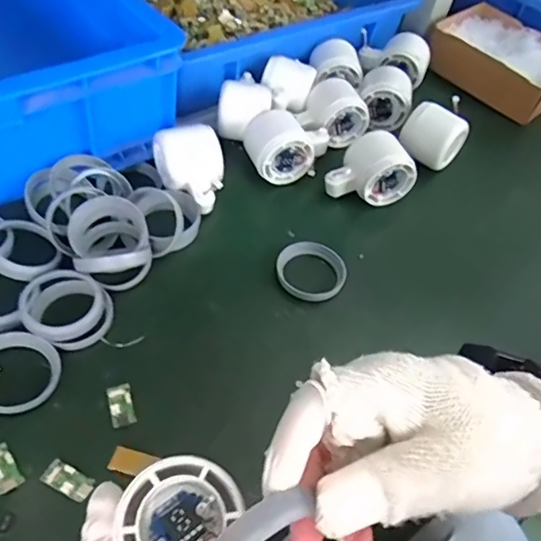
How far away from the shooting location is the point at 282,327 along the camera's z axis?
0.433 metres

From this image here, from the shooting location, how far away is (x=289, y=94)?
1.882ft

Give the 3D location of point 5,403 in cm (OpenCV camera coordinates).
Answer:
(-18.1, 9.0, 35.6)

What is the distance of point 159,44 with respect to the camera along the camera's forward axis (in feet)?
1.471

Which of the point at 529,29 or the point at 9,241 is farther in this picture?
the point at 529,29

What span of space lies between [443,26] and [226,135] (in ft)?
1.200

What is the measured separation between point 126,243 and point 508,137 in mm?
517

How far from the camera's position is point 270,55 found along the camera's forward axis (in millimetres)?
592

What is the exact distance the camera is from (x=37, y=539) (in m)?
0.308

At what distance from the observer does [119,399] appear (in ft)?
1.216

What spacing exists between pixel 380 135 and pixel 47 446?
390mm

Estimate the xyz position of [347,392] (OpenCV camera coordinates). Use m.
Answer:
(0.033, 0.052, 0.223)

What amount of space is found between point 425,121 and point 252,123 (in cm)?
19.3

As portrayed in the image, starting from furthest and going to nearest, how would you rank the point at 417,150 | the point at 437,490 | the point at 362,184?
the point at 417,150
the point at 362,184
the point at 437,490

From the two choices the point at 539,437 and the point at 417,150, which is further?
the point at 417,150

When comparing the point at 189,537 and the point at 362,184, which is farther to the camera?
the point at 362,184

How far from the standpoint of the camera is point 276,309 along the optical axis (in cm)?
43.9

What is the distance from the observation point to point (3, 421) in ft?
1.138

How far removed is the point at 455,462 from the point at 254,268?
27.7 cm

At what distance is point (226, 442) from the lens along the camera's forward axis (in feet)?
1.203

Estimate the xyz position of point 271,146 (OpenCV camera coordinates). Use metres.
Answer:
(0.001, -0.119, 0.500)

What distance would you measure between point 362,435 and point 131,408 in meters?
0.201

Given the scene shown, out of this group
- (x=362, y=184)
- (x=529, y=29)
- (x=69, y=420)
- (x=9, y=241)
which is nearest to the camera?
(x=69, y=420)
